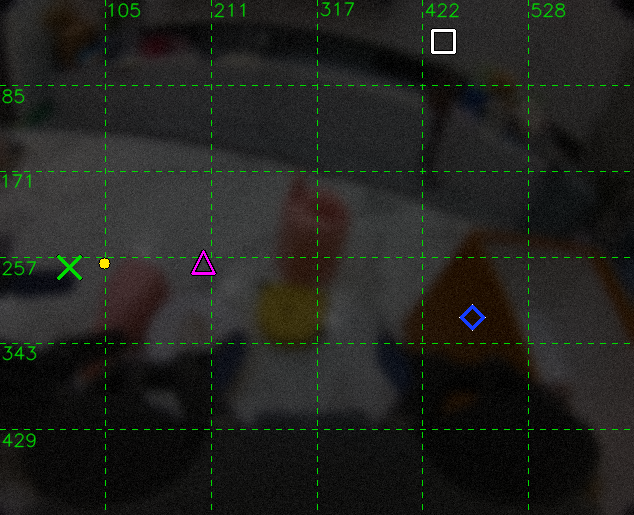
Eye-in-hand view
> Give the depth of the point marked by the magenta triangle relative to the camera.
The point marked by the magenta triangle sits about 26.1 cm away.
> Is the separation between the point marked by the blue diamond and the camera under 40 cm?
yes
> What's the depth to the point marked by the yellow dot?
It's roughly 23.9 cm from the lens.
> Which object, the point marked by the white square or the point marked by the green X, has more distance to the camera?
It would be the point marked by the white square.
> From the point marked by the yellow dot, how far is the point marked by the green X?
About 4.5 cm.
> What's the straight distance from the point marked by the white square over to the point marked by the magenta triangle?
Roughly 135.8 cm.
